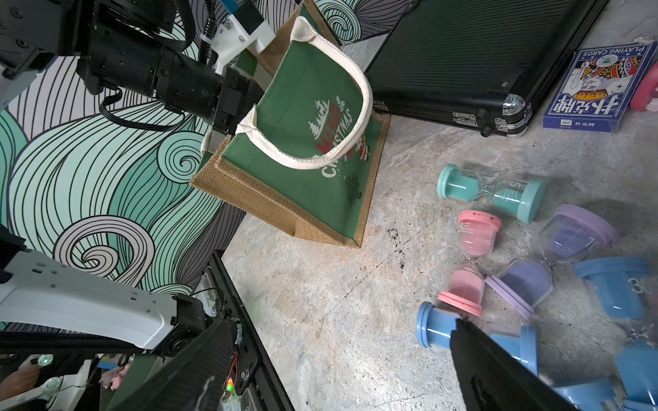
Question: What's the distance from my viewpoint to point (387, 60)? Roughly is fine.
Answer: Somewhere near 0.43 m.

Question: What's the distance from my viewpoint to point (256, 12)? Roughly is fine.
Answer: Somewhere near 0.28 m.

Question: What's the distance from my viewpoint to point (439, 136)? Roughly is fine.
Answer: Somewhere near 0.37 m.

Question: What's the distance from my viewpoint to point (423, 247)? Roughly is fine.
Answer: Somewhere near 0.32 m.

Question: What's the distance from my viewpoint to point (535, 202)? Roughly is fine.
Answer: Somewhere near 0.23 m.

Question: What's the distance from my viewpoint to point (117, 192)? Roughly is fine.
Answer: Somewhere near 0.55 m.

Question: What depth does the camera see point (607, 54) at? Roughly is fine.
Answer: Point (607, 54) sits about 0.26 m away.

Question: If I drew a straight line from point (387, 60) to point (117, 192), how long would it be? Roughly is fine.
Answer: Looks like 0.66 m.

